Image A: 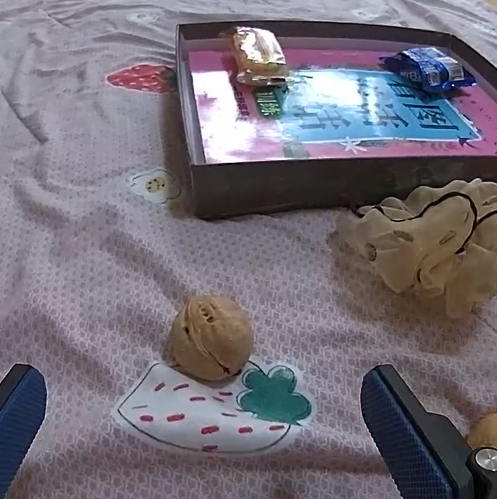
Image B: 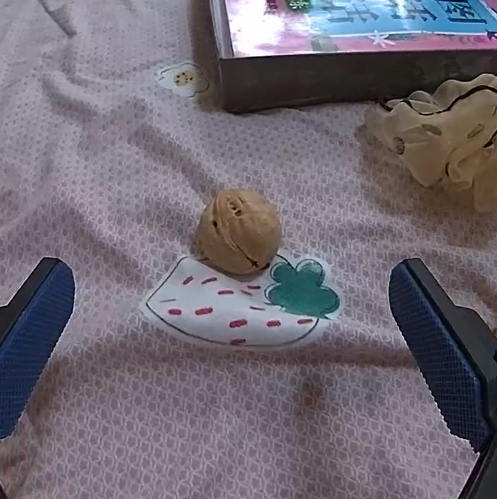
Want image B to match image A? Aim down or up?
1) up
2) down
1)

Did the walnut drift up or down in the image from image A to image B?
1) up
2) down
1)

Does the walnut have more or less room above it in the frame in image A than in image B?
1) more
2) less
1)

